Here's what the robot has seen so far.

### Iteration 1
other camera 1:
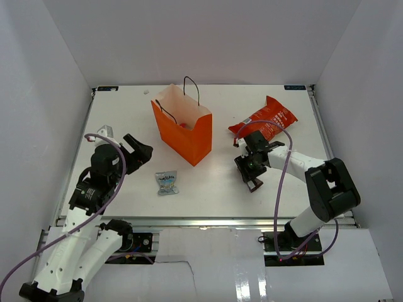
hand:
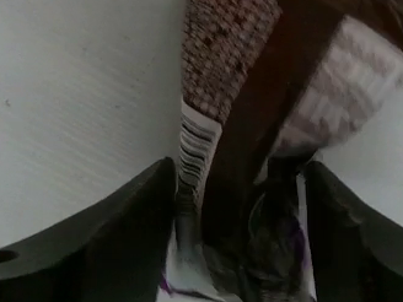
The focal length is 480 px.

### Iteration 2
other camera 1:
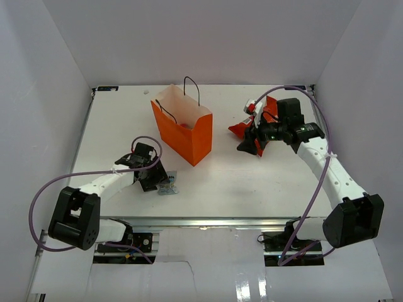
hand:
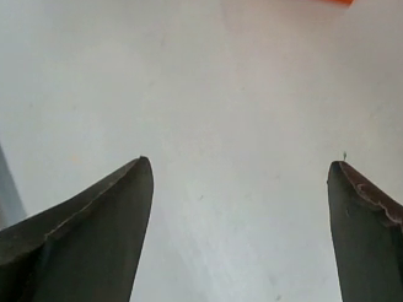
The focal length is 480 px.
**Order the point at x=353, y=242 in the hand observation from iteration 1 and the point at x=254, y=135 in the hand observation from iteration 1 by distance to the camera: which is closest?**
The point at x=353, y=242 in the hand observation from iteration 1

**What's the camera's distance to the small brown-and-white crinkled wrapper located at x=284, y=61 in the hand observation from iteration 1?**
10.8 centimeters

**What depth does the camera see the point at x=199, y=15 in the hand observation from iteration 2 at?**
37.2 centimeters

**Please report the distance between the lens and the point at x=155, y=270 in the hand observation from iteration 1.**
12.6 centimeters

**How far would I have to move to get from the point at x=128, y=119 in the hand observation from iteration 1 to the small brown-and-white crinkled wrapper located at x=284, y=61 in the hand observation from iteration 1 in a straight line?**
5.8 centimeters

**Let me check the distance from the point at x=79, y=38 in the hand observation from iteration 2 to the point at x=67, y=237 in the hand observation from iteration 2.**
33.2 centimeters

